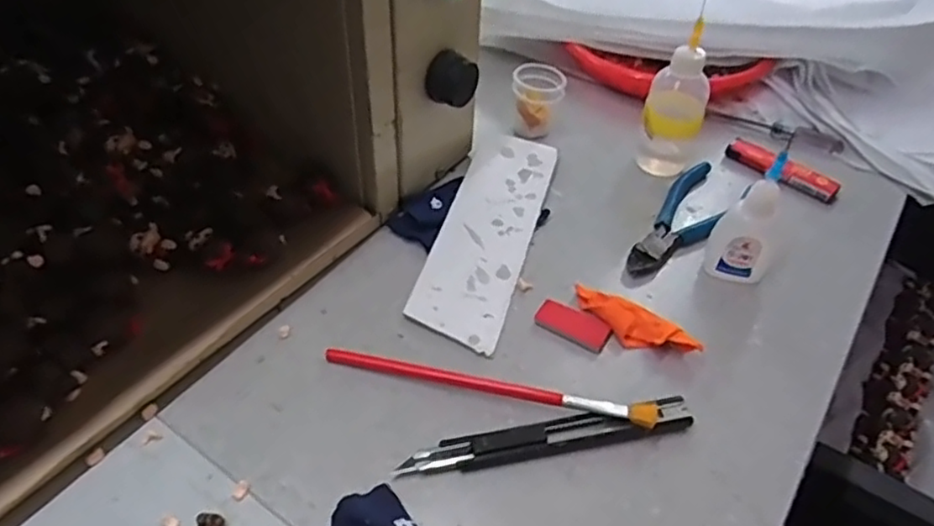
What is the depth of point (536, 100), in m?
0.483
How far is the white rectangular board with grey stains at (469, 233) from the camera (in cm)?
42.2
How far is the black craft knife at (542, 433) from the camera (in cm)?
31.6
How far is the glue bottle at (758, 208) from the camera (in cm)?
37.8
